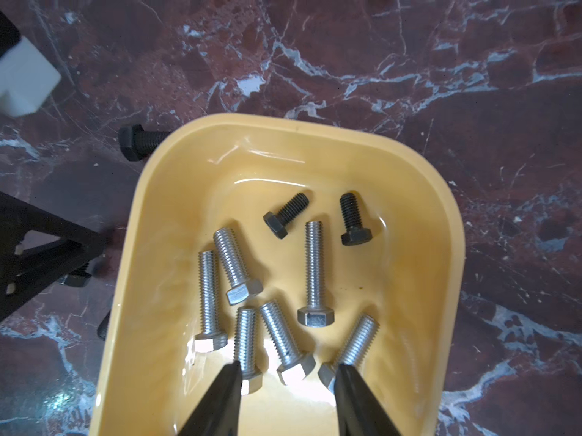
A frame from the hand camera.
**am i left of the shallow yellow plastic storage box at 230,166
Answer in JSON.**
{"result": false}

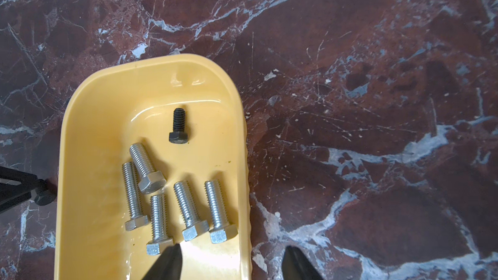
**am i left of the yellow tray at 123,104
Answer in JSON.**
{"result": false}

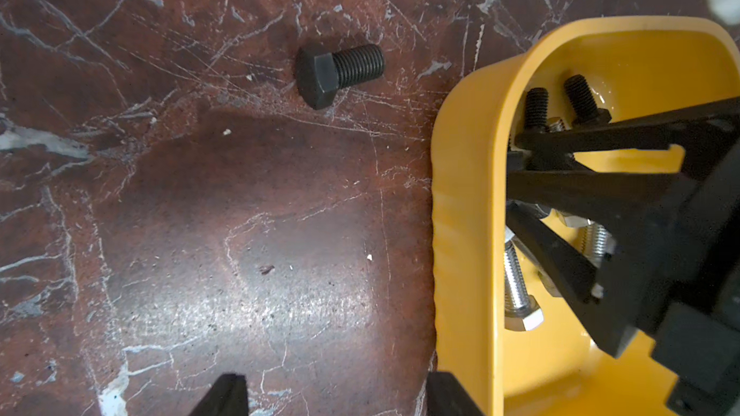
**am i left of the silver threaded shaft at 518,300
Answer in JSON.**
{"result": true}

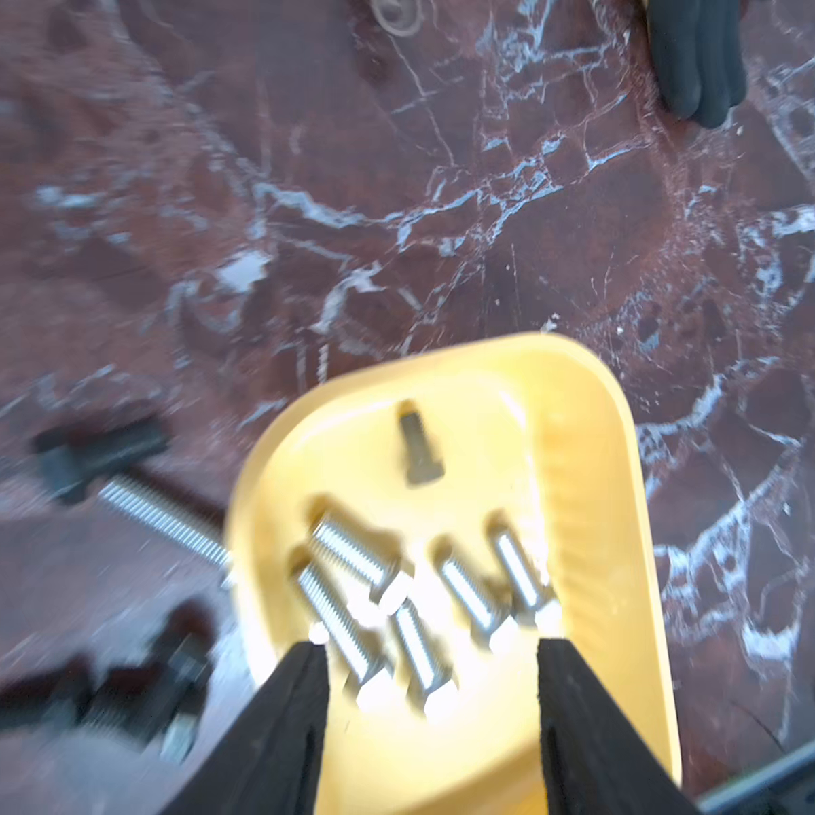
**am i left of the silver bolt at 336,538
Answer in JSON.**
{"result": false}

